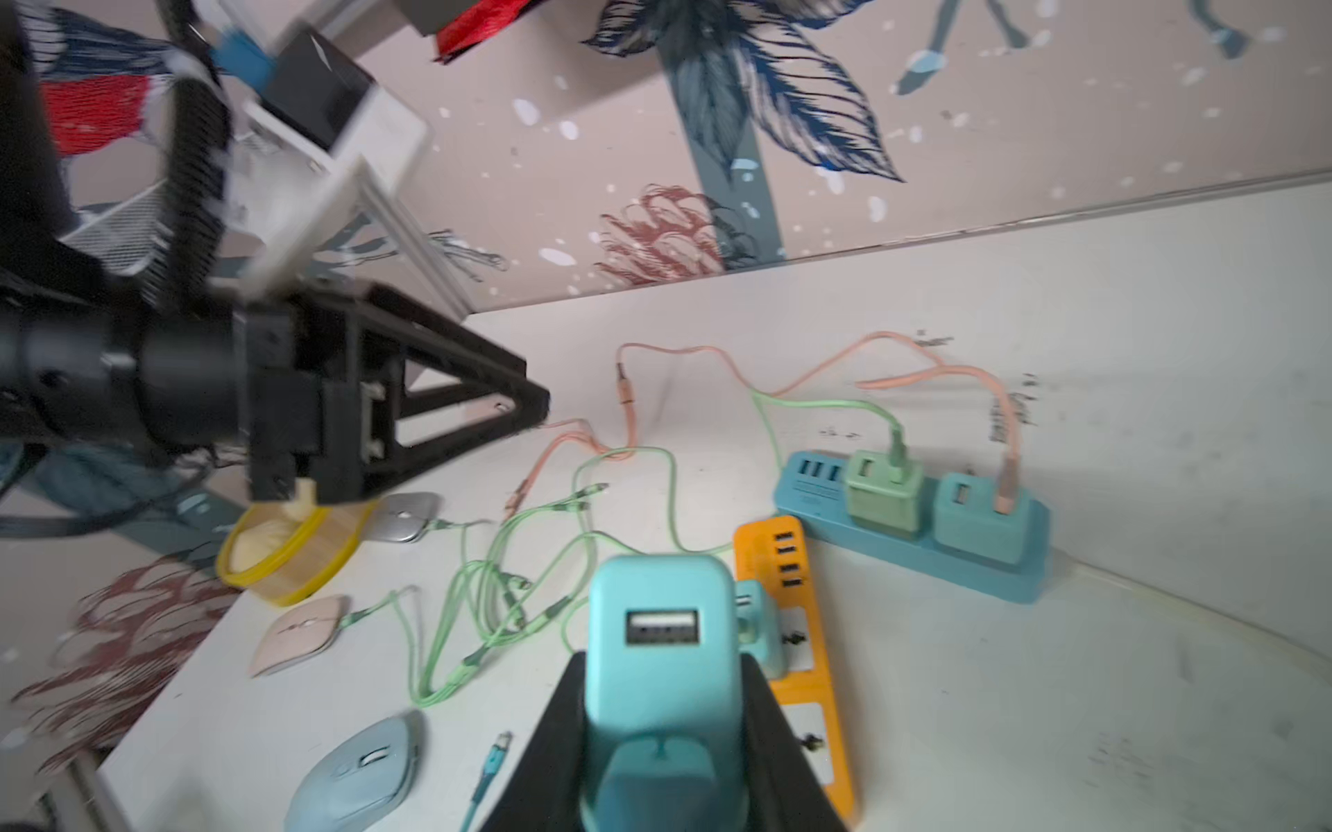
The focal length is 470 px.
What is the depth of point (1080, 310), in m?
0.373
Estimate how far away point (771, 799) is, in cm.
6.5
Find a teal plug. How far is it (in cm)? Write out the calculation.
Pixel: (973, 530)
Opposite edges: (971, 554), (993, 480)
Apparent size = sqrt((993 - 971)^2 + (554 - 480)^2) = 77 px
Real size ≈ 3.9 cm
Depth = focal length * real size / apparent size = 470 * 3.9 / 77 = 23.8 cm
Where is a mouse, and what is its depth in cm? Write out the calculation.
Pixel: (298, 636)
Opposite edges: (254, 654), (344, 614)
Apparent size = sqrt((344 - 254)^2 + (654 - 614)^2) = 98 px
Real size ≈ 10.3 cm
Depth = focal length * real size / apparent size = 470 * 10.3 / 98 = 49.4 cm
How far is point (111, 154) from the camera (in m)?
0.552
